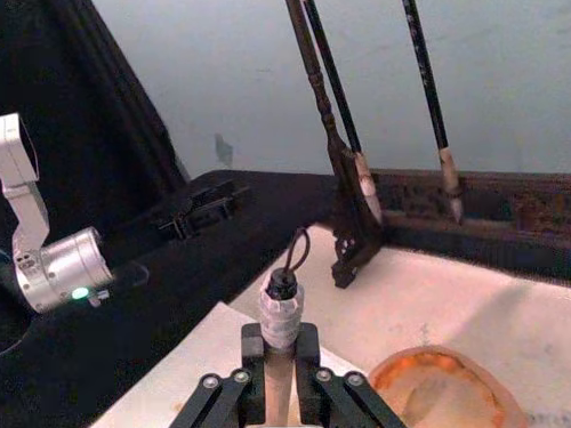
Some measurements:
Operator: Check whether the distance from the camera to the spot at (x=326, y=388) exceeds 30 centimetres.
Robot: No
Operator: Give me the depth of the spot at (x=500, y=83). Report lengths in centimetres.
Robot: 46.8 centimetres
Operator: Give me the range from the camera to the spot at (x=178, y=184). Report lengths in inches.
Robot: 42.2 inches
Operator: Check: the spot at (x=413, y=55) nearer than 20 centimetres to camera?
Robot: No
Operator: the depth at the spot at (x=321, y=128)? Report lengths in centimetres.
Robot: 67.9 centimetres
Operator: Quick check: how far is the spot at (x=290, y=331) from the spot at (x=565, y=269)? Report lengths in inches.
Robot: 12.8 inches
